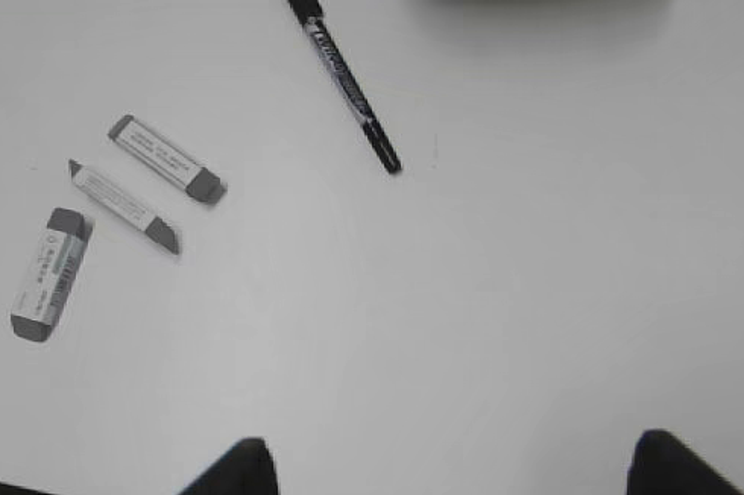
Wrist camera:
Question: If the eraser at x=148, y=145 swapped spots with whatever lies at the centre of the frame, would the centre item head right or left?
(1) left
(2) right
Answer: (1) left

Question: If arms enter from the left and right edges of the photo and the nearer arm always does the grasp, should the right arm take the eraser?
(1) no
(2) yes
Answer: (1) no

